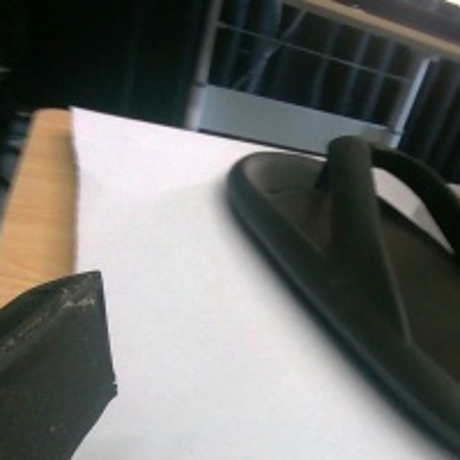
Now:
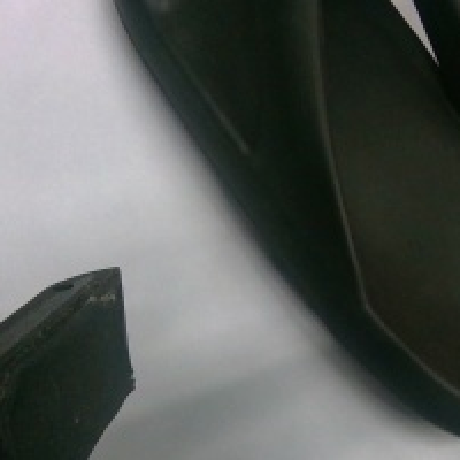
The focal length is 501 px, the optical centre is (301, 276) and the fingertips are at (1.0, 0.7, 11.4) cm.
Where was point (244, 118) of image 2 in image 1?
[318, 231]
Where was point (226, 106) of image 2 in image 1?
[305, 227]
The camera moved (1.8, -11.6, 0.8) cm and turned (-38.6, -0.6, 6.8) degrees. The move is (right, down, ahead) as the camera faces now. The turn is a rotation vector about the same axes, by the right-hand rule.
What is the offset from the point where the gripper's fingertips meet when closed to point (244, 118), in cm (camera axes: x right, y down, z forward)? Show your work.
In image 1: (318, 231)
Lens distortion: small
Without the rotation = (318, 231) rotated by (38.6, 0.6, -6.8) degrees = (297, -206)
Shift in y = -206 − 118 = -324 px
Pixels from centre = -206 − 276 = -482 px
Depth = (focal length × move down − pixels from centre × move ahead) ÷ shift = (501 × (-11.6) − (-482) × 0.8) ÷ (-324) = (-5811.6 − (-385.6)) ÷ (-324) = -5426 ÷ (-324) = 16.7 cm
Right of the camera = (x − centre x) × depth ÷ focal length = (244 − 301) × 16.7 ÷ 501 = -1.9 cm
Down from the camera = (y − centre y) × depth ÷ focal length = (118 − 276) × 16.7 ÷ 501 = -5.3 cm
Offset = (right, down, depth) − fingertips = (-1.9, -5.3, 16.7) − (1.0, 0.7, 11.4) = (-2.9, -6.0, 5.3) cm
Between the fingers? no
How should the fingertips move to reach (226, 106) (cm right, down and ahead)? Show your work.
In image 1: (305, 227)
Lens distortion: small
Without the rotation = (305, 227) rotated by (38.6, 0.6, -6.8) degrees = (279, -210)
Shift in y = -210 − 106 = -316 px
Pixels from centre = -210 − 276 = -486 px
Depth = (focal length × move down − pixels from centre × move ahead) ÷ shift = (501 × (-11.6) − (-486) × 0.8) ÷ (-316) = (-5811.6 − (-388.8)) ÷ (-316) = -5422.8 ÷ (-316) = 17.2 cm
Right of the camera = (x − centre x) × depth ÷ focal length = (226 − 301) × 17.2 ÷ 501 = -2.6 cm
Down from the camera = (y − centre y) × depth ÷ focal length = (106 − 276) × 17.2 ÷ 501 = -5.8 cm
Offset = (right, down, depth) − fingertips = (-2.6, -5.8, 17.2) − (1.0, 0.7, 11.4) = (-3.6, -6.5, 5.8) cm
Between the fingers? no
